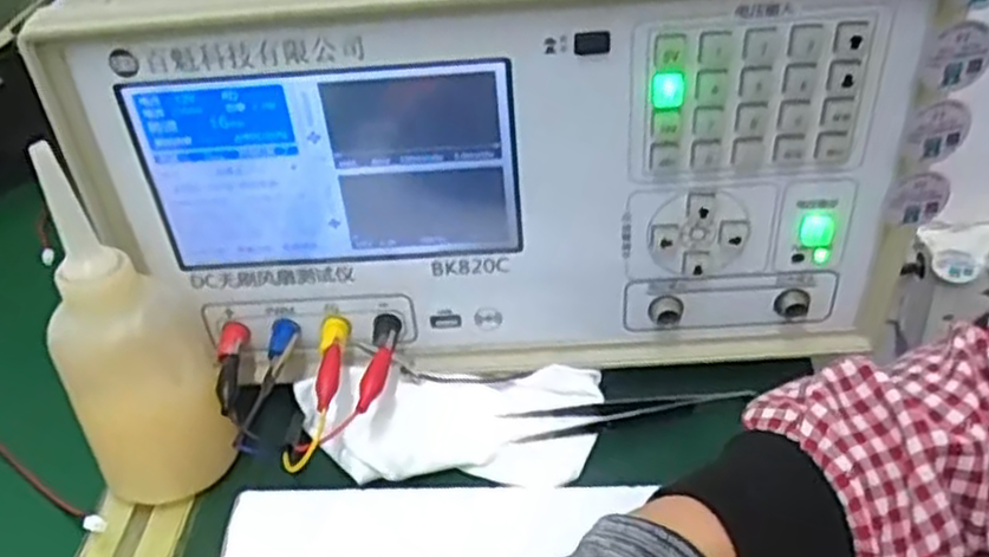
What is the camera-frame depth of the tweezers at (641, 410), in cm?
41.3
